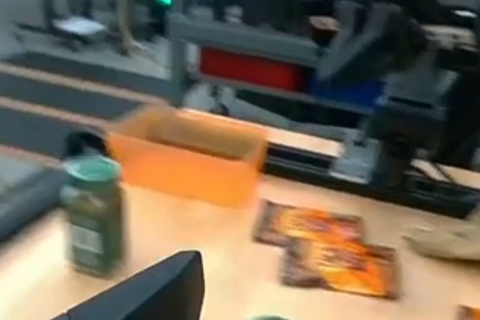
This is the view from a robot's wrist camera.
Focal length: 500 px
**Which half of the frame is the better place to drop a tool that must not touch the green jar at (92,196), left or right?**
right

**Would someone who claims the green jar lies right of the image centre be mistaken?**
yes

